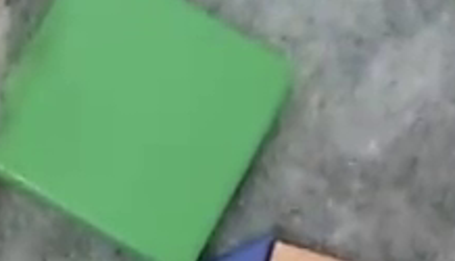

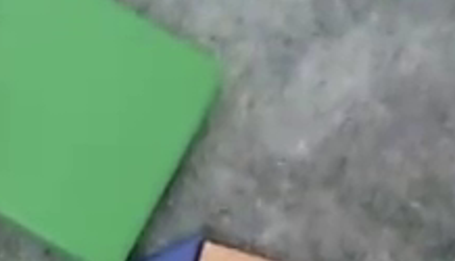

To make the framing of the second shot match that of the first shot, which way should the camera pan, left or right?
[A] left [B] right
A
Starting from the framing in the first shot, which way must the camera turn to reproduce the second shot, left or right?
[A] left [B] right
B
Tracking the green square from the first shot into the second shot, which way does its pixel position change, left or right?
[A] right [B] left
B
